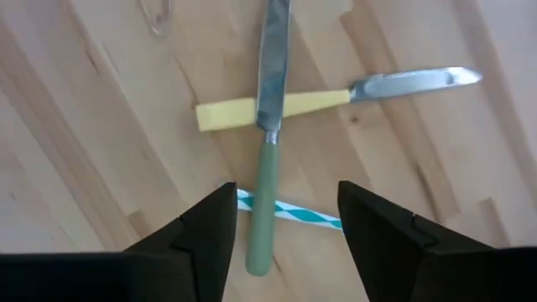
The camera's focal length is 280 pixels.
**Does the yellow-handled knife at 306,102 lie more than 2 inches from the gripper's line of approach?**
No

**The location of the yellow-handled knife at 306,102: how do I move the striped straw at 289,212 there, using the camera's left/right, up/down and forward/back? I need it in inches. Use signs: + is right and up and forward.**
[0.5, 3.2, -0.4]

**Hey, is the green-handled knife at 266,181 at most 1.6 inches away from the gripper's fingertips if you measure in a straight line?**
No

